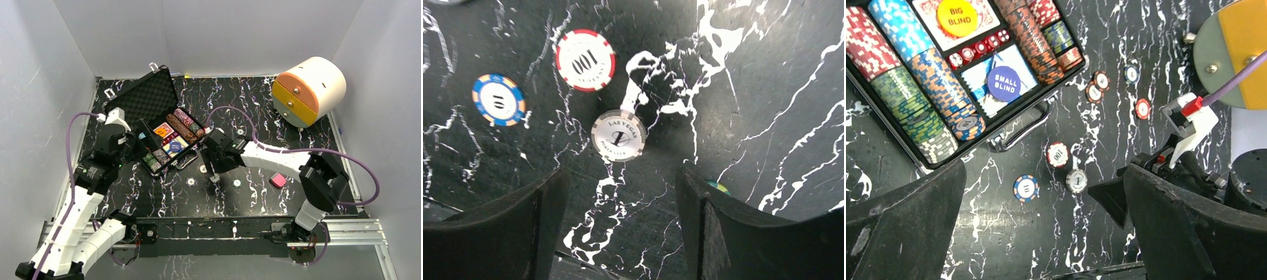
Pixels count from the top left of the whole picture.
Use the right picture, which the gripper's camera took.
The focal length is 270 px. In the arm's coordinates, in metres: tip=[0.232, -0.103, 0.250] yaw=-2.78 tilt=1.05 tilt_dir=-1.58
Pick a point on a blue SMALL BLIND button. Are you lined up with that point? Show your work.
Blue SMALL BLIND button: at (1003, 84)
Where the gripper would land if it went straight down: (947, 156)
Gap right in the picture: about 0.059 m
Gap up in the picture: about 0.094 m
Picture right, in the arm's axes = (cos(yaw), sin(yaw)) = (cos(-2.78), sin(-2.78)) = (-0.935, -0.354)
Picture up, in the arm's axes = (-sin(yaw), cos(yaw)) = (0.354, -0.935)
Move = gap right * picture right + gap up * picture up = 0.059 * (-0.935, -0.354) + 0.094 * (0.354, -0.935) = (-0.022, -0.109) m
Goal = tip + move = (0.232, -0.103) + (-0.022, -0.109) = (0.210, -0.212) m
Length of the move = sqrt((-0.022)^2 + (-0.109)^2) = 0.111 m
Lined up (within 0.02 m)? 0.111 >= 0.02, so no
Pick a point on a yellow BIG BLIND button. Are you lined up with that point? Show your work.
Yellow BIG BLIND button: at (955, 16)
Where the gripper would land if it went straight down: (947, 156)
Gap right in the picture: about -0.002 m
Gap up in the picture: about 0.172 m
Picture right, in the arm's axes = (cos(yaw), sin(yaw)) = (cos(-2.78), sin(-2.78)) = (-0.935, -0.354)
Picture up, in the arm's axes = (-sin(yaw), cos(yaw)) = (0.354, -0.935)
Move = gap right * picture right + gap up * picture up = -0.002 * (-0.935, -0.354) + 0.172 * (0.354, -0.935) = (0.063, -0.160) m
Goal = tip + move = (0.232, -0.103) + (0.063, -0.160) = (0.295, -0.263) m
Length of the move = sqrt(0.063^2 + (-0.160)^2) = 0.172 m
Lined up (within 0.02 m)? 0.172 >= 0.02, so no
